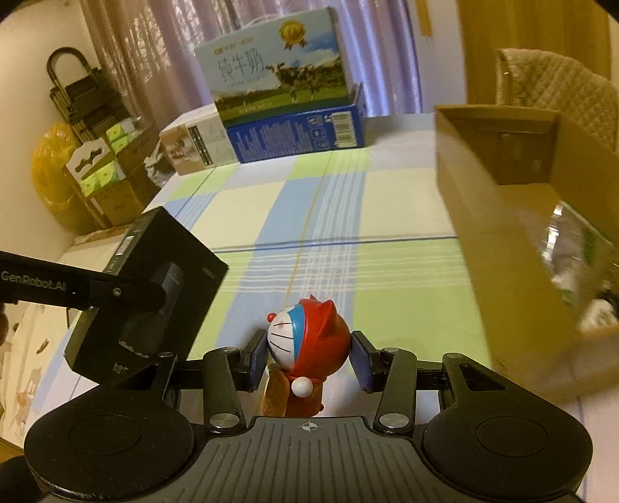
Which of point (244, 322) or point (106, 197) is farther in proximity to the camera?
point (106, 197)

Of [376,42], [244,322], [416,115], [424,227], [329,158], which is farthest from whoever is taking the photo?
[376,42]

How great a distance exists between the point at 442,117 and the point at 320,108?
28.6 centimetres

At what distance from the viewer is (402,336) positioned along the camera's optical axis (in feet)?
0.847

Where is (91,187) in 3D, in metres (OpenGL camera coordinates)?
(-0.993, 0.368, -1.018)

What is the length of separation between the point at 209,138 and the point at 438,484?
69.2 cm

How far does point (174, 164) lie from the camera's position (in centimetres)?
64.7

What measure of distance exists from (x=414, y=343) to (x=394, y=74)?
1417 millimetres

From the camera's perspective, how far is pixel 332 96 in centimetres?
47.1

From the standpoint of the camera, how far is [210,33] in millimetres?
1118

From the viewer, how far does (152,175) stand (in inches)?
43.60

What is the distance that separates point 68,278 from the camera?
100 mm

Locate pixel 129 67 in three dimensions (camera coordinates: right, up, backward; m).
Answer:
(-1.160, 1.303, -1.272)

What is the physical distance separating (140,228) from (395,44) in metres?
1.459

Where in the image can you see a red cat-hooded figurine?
(306, 344)

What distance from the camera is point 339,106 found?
484 millimetres

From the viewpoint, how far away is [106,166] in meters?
0.972

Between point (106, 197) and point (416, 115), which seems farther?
point (106, 197)
